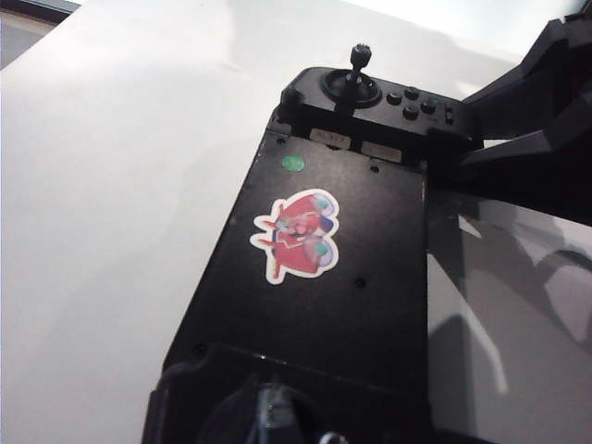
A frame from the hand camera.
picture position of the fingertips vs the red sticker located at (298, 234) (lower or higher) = lower
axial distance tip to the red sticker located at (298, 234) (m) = 0.07
